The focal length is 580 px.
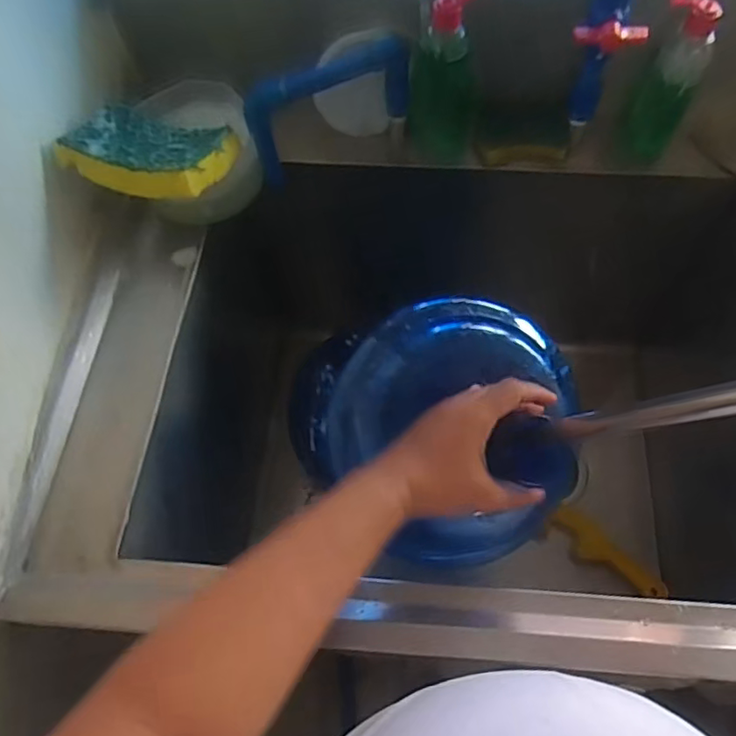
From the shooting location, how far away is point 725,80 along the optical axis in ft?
2.099

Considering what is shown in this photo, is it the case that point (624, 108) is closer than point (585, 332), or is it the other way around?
point (624, 108)

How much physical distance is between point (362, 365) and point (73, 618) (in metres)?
0.304

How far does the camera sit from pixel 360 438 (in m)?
0.511

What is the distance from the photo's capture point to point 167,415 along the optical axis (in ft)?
1.868

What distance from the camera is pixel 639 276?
843 millimetres

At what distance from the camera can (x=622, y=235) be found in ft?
2.700

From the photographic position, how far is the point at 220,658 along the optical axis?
0.285 m

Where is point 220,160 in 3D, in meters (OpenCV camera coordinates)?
(-0.140, -0.199, 0.573)

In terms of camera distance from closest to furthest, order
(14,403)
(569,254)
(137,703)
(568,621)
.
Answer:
(137,703) → (568,621) → (14,403) → (569,254)

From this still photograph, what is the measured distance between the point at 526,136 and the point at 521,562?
0.624 metres

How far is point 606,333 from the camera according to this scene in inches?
37.23

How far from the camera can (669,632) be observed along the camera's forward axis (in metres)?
0.422

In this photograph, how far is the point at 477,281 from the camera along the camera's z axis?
97.9 cm

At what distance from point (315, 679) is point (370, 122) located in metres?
0.967

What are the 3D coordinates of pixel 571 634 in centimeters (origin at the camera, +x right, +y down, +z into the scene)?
(15.9, 20.8, 44.0)

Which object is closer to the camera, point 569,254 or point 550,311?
point 569,254

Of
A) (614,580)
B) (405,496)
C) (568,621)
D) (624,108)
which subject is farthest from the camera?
(614,580)

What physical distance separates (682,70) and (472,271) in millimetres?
440

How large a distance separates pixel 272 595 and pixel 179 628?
0.049m

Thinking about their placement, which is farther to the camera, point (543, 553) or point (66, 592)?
point (543, 553)

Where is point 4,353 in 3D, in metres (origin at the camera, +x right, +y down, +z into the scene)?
(-0.299, -0.011, 0.492)

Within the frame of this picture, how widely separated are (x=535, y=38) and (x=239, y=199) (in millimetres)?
432
